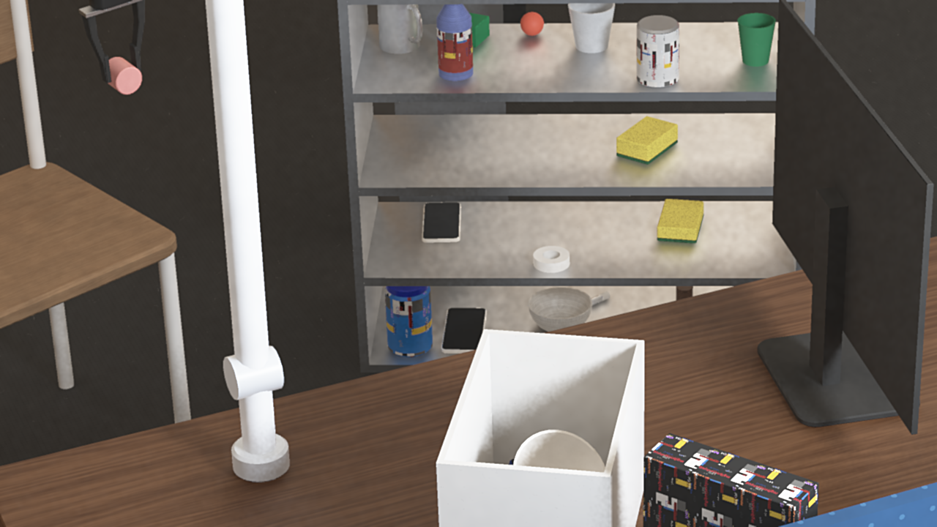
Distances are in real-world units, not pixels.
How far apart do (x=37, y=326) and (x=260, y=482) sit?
175.9 centimetres

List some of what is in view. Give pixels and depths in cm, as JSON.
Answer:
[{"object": "cylinder", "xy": [124, 76], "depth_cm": 348.2}]

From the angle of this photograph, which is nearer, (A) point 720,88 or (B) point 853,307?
(B) point 853,307

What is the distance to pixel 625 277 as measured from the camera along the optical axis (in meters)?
4.63

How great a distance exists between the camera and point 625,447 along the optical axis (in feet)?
9.88

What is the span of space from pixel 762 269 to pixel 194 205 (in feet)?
4.37

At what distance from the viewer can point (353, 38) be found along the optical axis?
4.49 meters

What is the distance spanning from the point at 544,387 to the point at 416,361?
62.07 inches

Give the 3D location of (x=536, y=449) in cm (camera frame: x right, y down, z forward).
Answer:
(8.3, 22.5, 309.7)

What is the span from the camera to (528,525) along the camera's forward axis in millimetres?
2934

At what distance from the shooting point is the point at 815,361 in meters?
3.44

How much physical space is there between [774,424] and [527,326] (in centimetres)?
151.8

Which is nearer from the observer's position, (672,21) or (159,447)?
(159,447)

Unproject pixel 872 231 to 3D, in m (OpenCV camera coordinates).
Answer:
(0.509, -0.040, 3.218)

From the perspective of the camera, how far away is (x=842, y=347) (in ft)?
11.51

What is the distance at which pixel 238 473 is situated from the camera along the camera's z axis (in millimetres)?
3288

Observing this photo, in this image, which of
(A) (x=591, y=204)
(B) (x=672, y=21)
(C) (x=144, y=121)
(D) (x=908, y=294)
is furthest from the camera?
(C) (x=144, y=121)

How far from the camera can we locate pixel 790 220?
3564 millimetres
